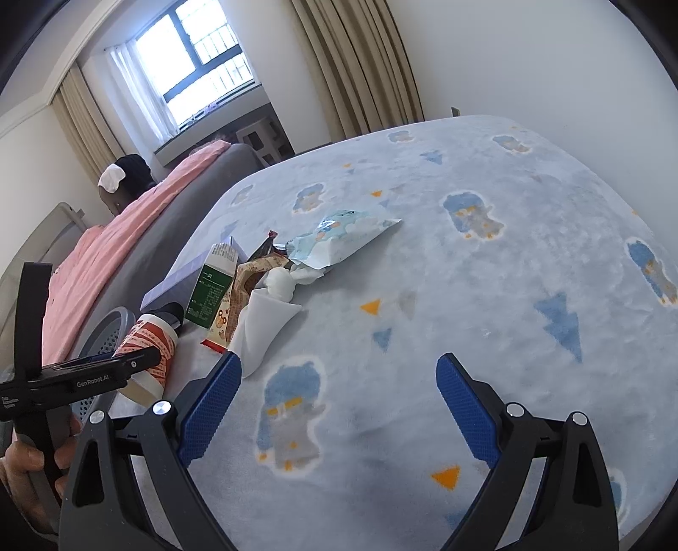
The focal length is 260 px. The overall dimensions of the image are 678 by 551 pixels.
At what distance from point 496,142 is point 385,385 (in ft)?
1.35

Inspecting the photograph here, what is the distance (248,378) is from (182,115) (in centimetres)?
329.4

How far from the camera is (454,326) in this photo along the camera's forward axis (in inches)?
6.45

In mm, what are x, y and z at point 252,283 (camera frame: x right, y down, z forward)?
(-77, 0, 223)

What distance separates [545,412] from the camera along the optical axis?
10.1 centimetres

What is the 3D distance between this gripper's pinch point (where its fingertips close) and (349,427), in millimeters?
53

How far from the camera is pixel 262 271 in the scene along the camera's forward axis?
0.23m

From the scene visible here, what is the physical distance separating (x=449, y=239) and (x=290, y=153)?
7.236 ft

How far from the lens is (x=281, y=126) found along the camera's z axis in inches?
69.86

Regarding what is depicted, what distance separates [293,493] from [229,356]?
0.10m

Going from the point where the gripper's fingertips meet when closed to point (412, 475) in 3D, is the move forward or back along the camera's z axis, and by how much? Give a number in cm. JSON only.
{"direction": "back", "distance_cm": 1.9}

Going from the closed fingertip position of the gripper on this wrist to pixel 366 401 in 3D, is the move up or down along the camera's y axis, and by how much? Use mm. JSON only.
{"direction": "down", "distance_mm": 37}

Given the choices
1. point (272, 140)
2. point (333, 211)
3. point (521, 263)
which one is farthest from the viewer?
point (272, 140)

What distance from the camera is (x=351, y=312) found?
203 millimetres

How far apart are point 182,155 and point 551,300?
2.95 metres

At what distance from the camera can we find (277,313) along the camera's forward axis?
0.662ft

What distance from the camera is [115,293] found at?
0.45 m

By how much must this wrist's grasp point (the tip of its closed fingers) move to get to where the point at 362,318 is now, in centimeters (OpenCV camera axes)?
(1.6, -1.0, 6.6)

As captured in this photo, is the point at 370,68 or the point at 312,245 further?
the point at 370,68

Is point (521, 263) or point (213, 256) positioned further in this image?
point (213, 256)

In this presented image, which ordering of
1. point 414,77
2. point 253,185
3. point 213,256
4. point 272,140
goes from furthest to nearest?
point 272,140 → point 414,77 → point 253,185 → point 213,256

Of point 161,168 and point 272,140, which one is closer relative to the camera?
point 272,140

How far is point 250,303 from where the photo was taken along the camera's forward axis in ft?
0.64

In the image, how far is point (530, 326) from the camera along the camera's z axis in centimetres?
14.0

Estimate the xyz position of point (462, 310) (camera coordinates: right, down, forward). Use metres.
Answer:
(0.087, 0.018, 0.170)

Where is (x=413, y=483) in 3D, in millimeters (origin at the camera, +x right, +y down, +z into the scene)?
(40, 109, 107)

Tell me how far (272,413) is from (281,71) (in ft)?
6.89
